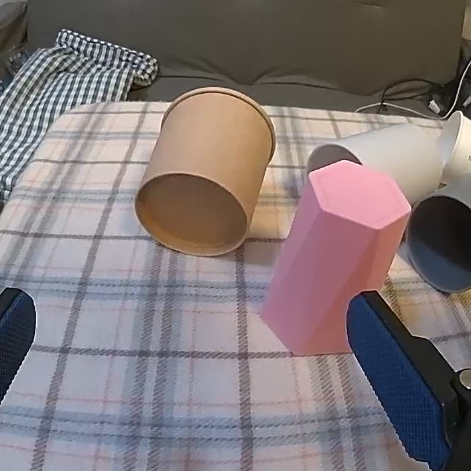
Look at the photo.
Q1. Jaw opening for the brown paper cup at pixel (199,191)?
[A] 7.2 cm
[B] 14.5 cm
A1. A

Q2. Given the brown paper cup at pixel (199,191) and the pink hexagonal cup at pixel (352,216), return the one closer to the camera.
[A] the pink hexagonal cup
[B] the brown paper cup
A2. A

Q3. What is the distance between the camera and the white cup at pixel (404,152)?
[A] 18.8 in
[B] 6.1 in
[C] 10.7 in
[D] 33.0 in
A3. C

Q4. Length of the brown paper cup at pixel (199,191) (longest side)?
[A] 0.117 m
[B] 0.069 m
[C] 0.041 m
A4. A

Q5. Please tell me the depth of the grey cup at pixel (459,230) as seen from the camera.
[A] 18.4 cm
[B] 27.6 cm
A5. B

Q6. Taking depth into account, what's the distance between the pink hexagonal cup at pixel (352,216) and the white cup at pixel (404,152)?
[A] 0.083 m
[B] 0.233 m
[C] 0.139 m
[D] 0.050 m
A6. C

